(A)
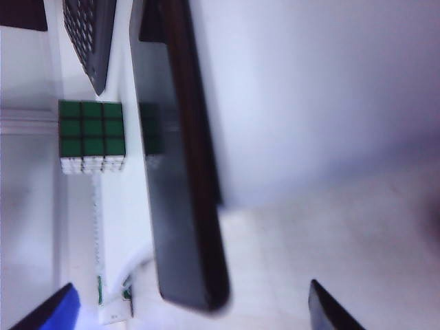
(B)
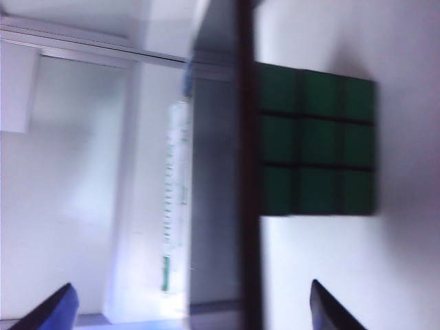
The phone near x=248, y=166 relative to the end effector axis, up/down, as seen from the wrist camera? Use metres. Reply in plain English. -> It's 0.029 metres up.
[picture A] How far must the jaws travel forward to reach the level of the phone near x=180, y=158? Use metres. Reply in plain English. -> It's 0.031 metres.
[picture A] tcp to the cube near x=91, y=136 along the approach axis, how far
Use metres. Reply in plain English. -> The cube near x=91, y=136: 0.204 metres.
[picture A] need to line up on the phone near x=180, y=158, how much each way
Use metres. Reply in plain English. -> 0.007 metres left and 0.027 metres up, then it's aligned.
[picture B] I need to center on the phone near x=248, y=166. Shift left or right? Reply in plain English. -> It's right for the phone near x=248, y=166.
